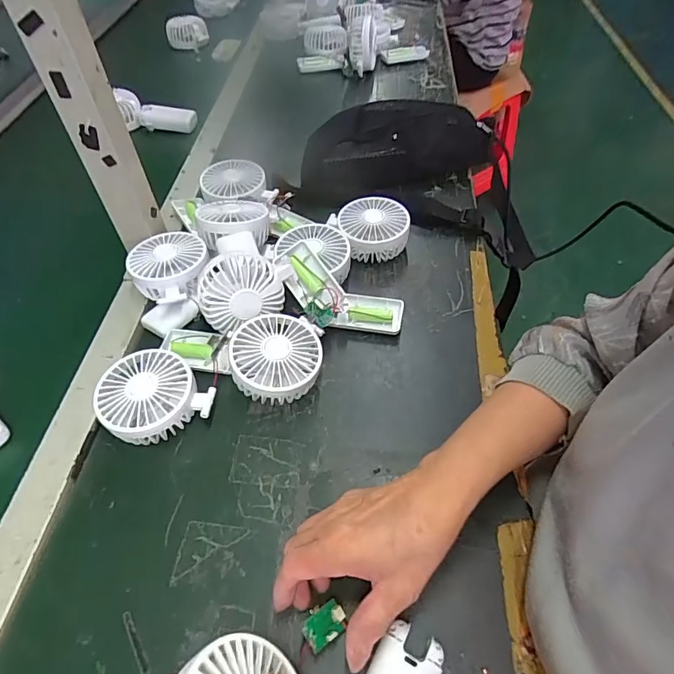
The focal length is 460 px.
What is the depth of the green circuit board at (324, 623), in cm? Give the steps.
Endpoints: (305, 640), (342, 608)
Actual size ≈ 3.4 cm
Size in pixels = √((342 - 305)² + (640 - 608)²) = 49 px
Distance = focal length · actual size / size in pixels = 460 · 3.4 / 49 = 31.9 cm
